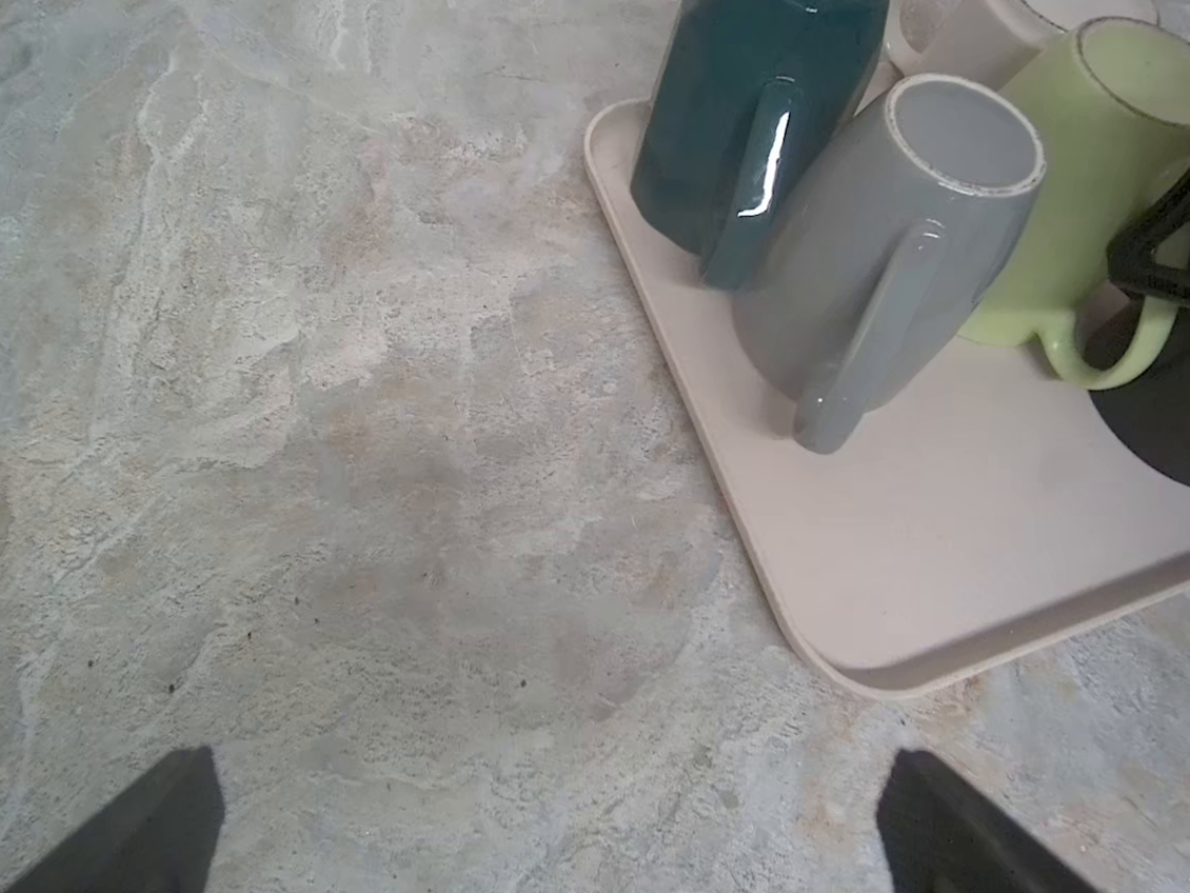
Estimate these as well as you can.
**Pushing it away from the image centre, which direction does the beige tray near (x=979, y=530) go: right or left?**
right

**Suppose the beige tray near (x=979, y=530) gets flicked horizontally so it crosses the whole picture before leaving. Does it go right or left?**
left

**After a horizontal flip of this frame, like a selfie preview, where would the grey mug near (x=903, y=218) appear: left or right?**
left

